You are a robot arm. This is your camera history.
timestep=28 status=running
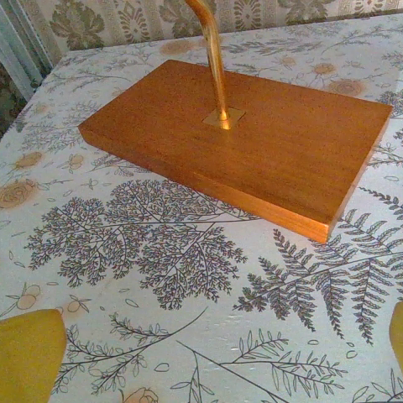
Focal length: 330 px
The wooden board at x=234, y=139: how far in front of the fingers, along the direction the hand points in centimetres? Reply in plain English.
The axial distance from the jaws to the wooden board at x=234, y=139 is 16.0 cm.

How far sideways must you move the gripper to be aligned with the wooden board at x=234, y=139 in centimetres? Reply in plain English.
The arm's lateral step to align the jaws with the wooden board at x=234, y=139 is 0.8 cm to the right.

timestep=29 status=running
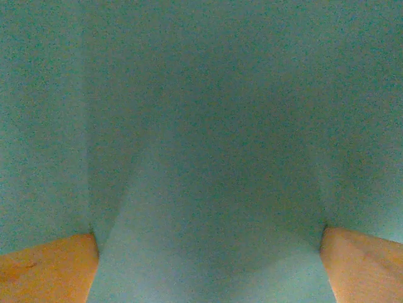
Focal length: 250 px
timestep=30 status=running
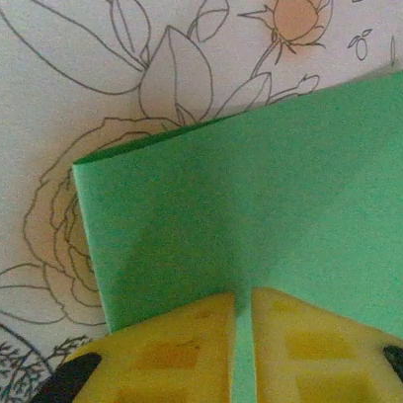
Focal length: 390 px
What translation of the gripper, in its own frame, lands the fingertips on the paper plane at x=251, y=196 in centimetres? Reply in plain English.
The gripper-frame move from the fingertips to the paper plane at x=251, y=196 is 0.2 cm to the right, 2.8 cm up and 0.5 cm forward.

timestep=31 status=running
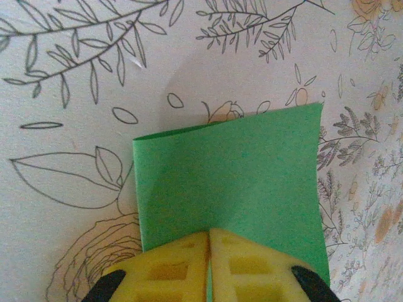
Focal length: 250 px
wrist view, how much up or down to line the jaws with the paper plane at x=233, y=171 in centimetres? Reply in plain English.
Looking through the wrist camera, the vertical separation between the gripper's forward line and the paper plane at x=233, y=171 is 2.5 cm up.

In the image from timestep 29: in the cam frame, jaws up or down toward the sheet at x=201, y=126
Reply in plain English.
From the wrist cam's viewpoint, getting the tool on the sheet at x=201, y=126 means going up.

